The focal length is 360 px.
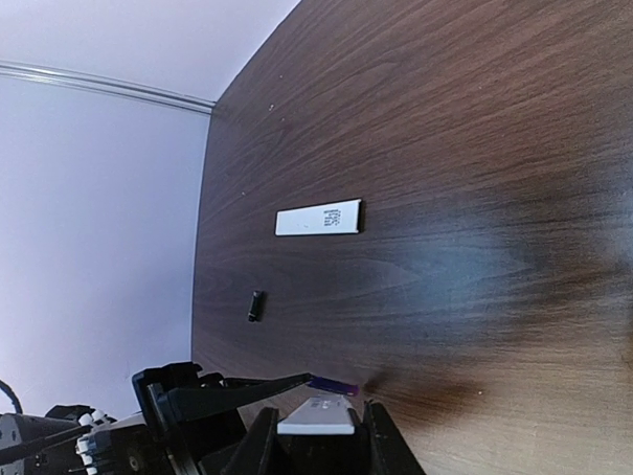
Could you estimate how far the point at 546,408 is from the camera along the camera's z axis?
5.89 inches

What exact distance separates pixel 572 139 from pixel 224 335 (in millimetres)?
536

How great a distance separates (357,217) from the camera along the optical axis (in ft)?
0.989

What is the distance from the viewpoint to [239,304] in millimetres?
511

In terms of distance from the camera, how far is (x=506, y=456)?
0.529 ft

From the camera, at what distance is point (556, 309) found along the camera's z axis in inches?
6.19

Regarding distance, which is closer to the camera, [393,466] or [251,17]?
[393,466]

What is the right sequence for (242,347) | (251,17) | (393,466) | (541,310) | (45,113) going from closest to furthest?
(393,466)
(541,310)
(242,347)
(251,17)
(45,113)

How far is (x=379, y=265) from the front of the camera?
0.911 ft

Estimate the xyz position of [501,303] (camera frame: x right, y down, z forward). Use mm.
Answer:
(108, 39, 186)

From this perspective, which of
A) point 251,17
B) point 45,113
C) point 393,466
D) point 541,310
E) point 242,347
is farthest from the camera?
point 45,113

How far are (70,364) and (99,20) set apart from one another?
2.380 ft

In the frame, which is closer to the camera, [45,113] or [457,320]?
[457,320]

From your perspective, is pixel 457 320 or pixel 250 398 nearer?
pixel 250 398

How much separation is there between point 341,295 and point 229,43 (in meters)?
0.561

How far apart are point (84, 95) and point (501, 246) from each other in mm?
919

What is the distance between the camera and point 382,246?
0.277m

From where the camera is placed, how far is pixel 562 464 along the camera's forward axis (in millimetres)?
132

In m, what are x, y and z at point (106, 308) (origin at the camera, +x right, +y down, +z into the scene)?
(-0.473, 0.161, 0.693)

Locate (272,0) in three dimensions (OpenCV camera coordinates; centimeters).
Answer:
(-7.3, -39.4, 49.8)

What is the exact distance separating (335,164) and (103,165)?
64.7cm

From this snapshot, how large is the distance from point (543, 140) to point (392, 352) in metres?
0.179

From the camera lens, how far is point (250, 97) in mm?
592
